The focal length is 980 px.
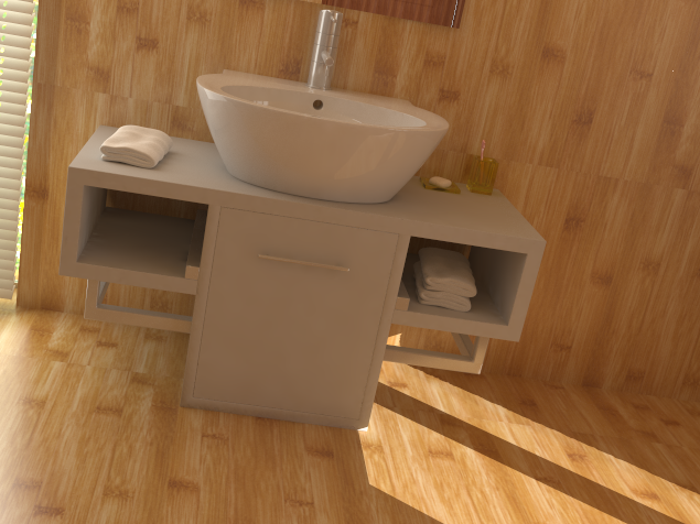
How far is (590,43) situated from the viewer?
2734 mm

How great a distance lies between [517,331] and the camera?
2.44 metres

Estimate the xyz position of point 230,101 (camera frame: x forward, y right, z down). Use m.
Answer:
(2.24, -0.27, -0.36)

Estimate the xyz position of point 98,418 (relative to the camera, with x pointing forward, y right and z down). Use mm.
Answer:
(2290, -599, 374)

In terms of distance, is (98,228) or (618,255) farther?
(618,255)

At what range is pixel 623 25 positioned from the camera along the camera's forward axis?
8.94 feet

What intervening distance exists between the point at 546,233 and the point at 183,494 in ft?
4.54

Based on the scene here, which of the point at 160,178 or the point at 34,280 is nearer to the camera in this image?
the point at 160,178

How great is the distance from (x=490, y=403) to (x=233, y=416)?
792 millimetres

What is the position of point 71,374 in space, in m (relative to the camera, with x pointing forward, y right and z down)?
(2.48, -0.72, 0.29)

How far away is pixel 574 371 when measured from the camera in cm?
306

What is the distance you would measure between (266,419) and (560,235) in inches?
41.7

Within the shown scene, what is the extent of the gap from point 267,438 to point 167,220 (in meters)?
0.73

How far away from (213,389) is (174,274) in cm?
31

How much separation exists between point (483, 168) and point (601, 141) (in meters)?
0.37

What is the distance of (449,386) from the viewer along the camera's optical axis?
287cm

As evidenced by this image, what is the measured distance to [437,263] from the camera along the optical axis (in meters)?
2.55

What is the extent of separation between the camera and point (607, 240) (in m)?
2.92

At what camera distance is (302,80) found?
269 centimetres

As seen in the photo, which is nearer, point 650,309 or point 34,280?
point 34,280

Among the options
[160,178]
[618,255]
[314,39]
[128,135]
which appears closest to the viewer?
[160,178]

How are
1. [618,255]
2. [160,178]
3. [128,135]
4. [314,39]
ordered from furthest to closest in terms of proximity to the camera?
[618,255] > [314,39] > [128,135] > [160,178]

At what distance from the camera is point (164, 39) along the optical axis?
8.60 feet
